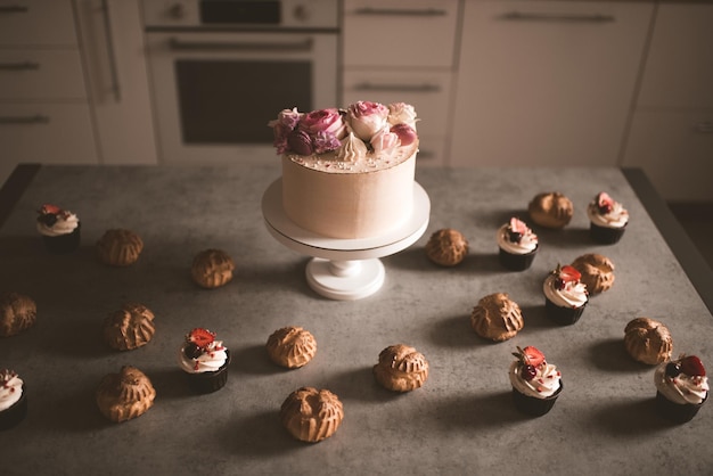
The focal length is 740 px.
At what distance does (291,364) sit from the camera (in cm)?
150

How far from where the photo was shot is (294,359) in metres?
1.50

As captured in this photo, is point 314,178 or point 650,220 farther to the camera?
point 650,220

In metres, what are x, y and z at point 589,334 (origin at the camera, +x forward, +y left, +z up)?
(1.63, -0.51, -0.21)

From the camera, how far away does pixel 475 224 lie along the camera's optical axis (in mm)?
1968

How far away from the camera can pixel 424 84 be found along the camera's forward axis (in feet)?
10.0

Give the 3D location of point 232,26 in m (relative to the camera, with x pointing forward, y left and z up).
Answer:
(2.89, 0.48, 0.83)

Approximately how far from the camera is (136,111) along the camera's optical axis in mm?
3049

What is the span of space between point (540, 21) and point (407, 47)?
1.74 ft

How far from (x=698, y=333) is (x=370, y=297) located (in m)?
0.73

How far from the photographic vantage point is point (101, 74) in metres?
2.97

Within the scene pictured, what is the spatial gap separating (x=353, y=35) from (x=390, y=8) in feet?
0.58

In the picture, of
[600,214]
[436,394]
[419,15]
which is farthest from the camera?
[419,15]

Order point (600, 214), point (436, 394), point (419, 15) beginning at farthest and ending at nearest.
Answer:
point (419, 15) > point (600, 214) > point (436, 394)

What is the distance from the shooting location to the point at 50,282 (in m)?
1.73

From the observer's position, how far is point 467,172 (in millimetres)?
2188

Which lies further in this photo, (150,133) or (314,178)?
(150,133)

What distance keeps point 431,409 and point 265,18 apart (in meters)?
1.94

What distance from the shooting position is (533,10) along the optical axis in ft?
9.50

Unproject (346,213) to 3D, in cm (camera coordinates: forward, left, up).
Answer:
(156, 2, 5)

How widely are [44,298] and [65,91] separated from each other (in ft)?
5.19

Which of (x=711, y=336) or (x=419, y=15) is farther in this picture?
(x=419, y=15)

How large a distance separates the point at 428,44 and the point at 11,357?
2.03 meters
